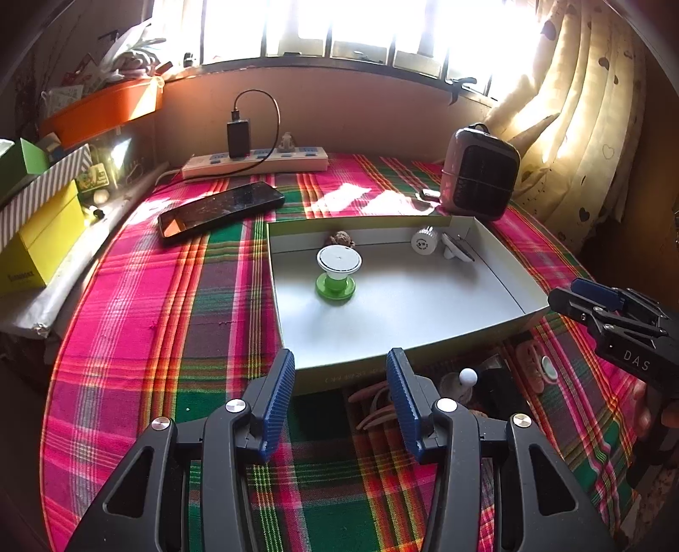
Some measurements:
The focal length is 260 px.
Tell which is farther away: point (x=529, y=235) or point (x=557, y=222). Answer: point (x=557, y=222)
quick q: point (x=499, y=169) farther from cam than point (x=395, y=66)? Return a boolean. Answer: False
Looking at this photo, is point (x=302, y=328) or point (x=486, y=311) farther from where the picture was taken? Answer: point (x=486, y=311)
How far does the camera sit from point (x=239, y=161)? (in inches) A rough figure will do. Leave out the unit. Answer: 15
